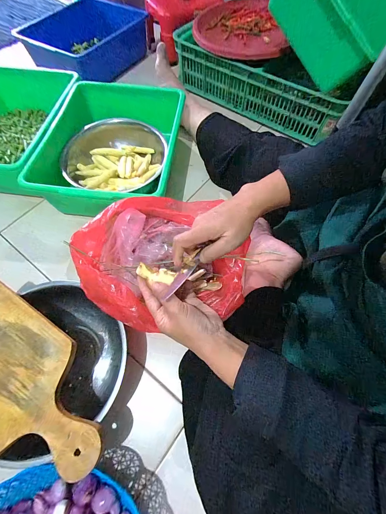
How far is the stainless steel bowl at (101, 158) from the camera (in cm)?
61.5
